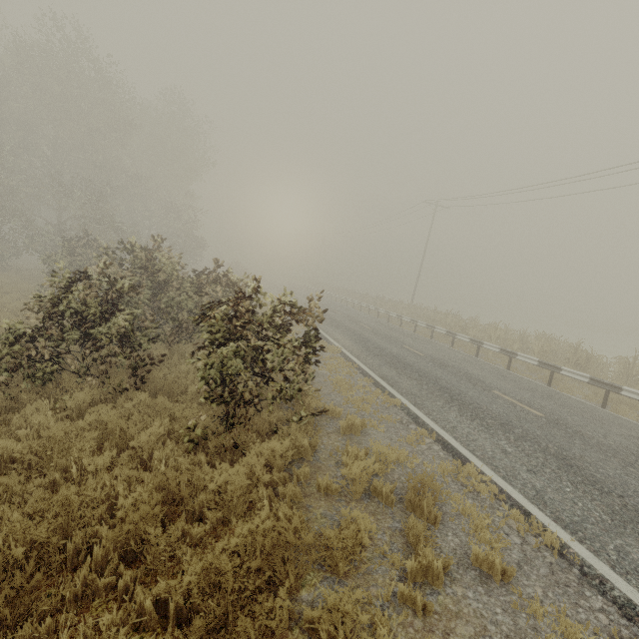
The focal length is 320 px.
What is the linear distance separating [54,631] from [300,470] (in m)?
3.05

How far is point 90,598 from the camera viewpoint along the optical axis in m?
3.15

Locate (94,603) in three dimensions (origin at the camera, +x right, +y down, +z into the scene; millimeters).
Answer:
(-2198, 2773, 3119)

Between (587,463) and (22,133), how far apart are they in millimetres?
33464

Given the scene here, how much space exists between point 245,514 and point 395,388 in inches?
242

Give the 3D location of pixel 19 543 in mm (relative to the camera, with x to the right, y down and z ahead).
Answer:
(-2911, 2175, 3100)

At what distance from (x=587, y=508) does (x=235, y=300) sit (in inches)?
263

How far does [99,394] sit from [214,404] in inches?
129

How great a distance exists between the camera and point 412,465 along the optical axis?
18.9ft

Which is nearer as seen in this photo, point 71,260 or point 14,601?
point 14,601

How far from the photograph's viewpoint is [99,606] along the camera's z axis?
3.10m

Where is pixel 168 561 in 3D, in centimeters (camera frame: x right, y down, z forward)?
(-173, 276, 365)

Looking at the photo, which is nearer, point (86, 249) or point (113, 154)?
point (86, 249)

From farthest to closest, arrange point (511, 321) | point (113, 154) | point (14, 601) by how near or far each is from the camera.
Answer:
point (511, 321)
point (113, 154)
point (14, 601)

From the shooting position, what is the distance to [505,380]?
11977 millimetres

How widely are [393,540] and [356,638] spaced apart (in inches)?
57.2

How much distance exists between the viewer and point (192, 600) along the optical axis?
2.84m

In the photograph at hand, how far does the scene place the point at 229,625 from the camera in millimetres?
2963

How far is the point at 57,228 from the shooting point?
2367cm

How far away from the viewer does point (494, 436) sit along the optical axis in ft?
23.4

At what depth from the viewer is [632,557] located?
4.16m

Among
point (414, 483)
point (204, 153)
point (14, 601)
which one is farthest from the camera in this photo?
point (204, 153)

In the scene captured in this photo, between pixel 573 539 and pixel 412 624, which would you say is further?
pixel 573 539
